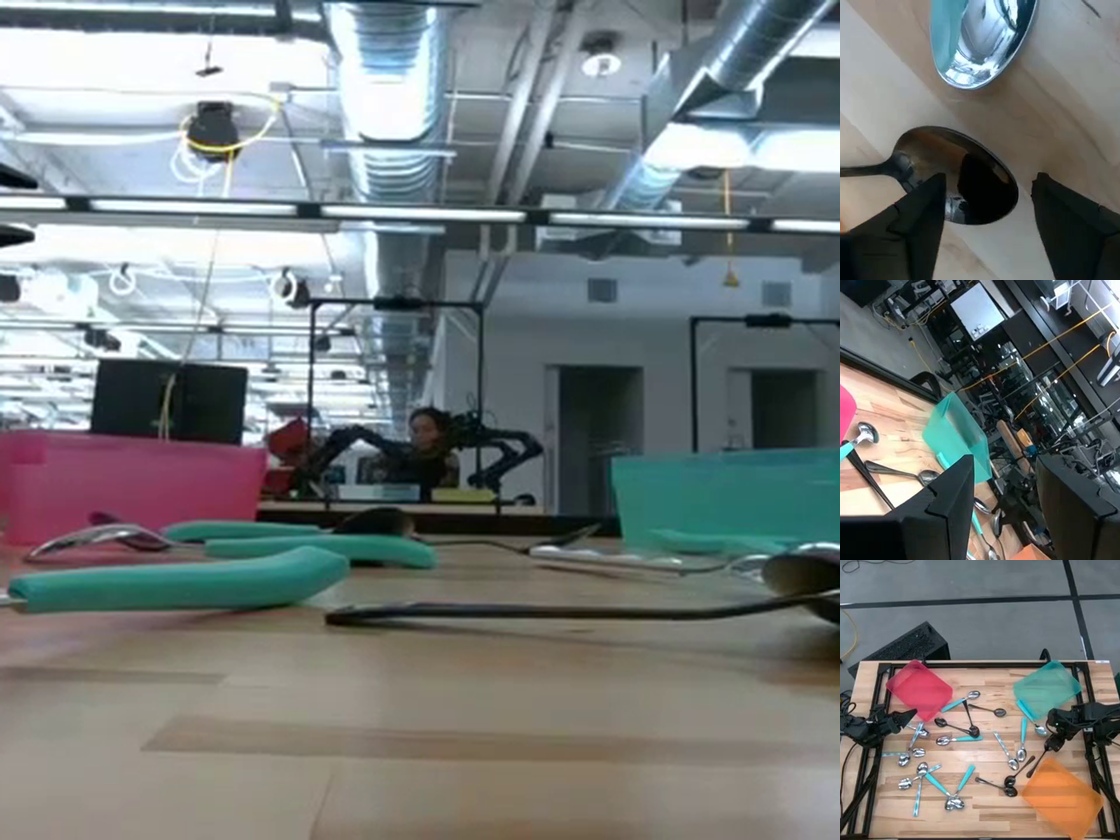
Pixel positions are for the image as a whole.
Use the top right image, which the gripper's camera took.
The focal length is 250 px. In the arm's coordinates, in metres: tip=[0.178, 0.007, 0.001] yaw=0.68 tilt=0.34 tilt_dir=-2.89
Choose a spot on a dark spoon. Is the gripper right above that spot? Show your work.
Dark spoon: pixel (962, 182)
Where the gripper would land: (989, 184)
Offset right in the picture ≈ -0.010 m
Offset up in the picture ≈ 0.002 m
Picture right, in the arm's axes = (cos(yaw), sin(yaw)) = (cos(0.68), sin(0.68)) = (0.778, 0.629)
Picture up, in the arm's axes = (-sin(yaw), cos(yaw)) = (-0.629, 0.778)
Move = offset right × picture right + offset up × picture up = -0.010 × (0.778, 0.629) + 0.002 × (-0.629, 0.778) = (-0.009, -0.005) m
Target = tip + move = (0.178, 0.007) + (-0.009, -0.005) = (0.169, 0.002) m
Distance to move = √((-0.009)² + (-0.005)²) = 0.010 m
Lined up (within 0.02 m)? 0.010 < 0.02, so yes
